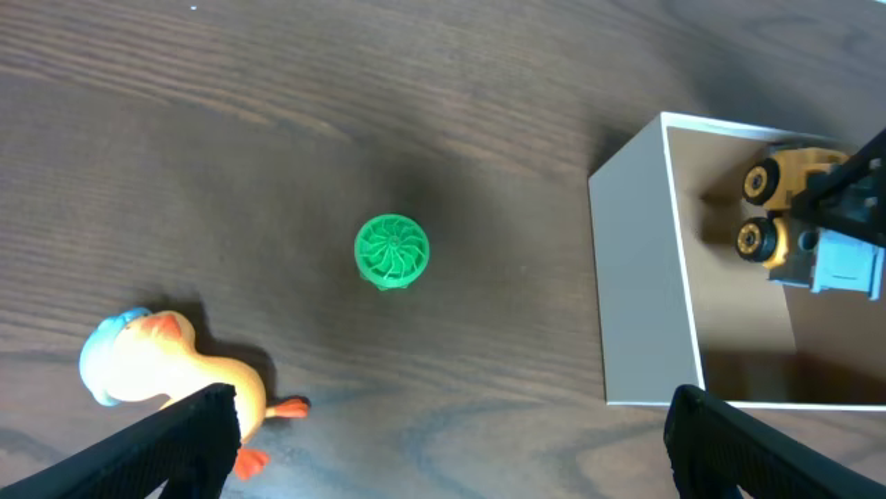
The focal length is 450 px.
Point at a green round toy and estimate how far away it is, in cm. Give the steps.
Location: (392, 244)
Edges: (355, 251), (429, 251)
Span in the image = 429 - 355 = 74 px
Real span: about 5.1 cm
Depth = focal length * real span / span in the image = 450 * 5.1 / 74 = 31.0 cm
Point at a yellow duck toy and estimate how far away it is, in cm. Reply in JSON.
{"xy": [143, 362], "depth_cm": 24.3}
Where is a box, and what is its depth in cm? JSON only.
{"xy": [780, 347], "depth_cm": 37.7}
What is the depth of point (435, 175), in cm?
36.3
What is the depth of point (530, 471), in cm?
30.9
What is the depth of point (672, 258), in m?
0.270
